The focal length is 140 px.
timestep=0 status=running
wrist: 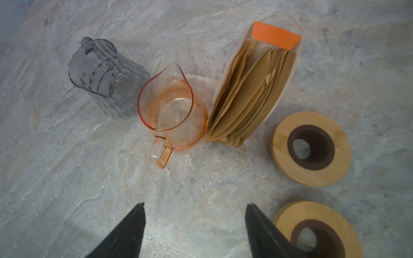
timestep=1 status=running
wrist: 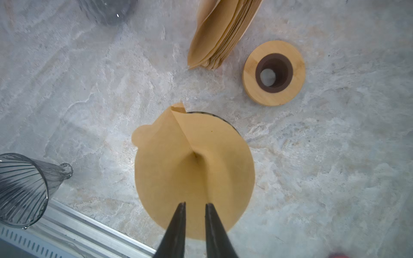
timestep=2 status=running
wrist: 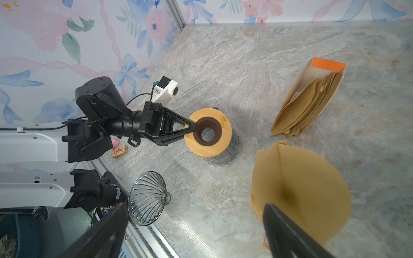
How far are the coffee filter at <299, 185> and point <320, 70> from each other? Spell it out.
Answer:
Twenty-two centimetres
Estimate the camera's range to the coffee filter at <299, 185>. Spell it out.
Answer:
Twenty centimetres
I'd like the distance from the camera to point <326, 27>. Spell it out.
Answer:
Forty-three centimetres
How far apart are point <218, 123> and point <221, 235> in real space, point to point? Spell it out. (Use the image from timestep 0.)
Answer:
Sixteen centimetres
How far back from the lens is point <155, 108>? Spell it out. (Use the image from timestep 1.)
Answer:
Twenty-eight centimetres
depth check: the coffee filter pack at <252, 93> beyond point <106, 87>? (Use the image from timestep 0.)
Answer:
No
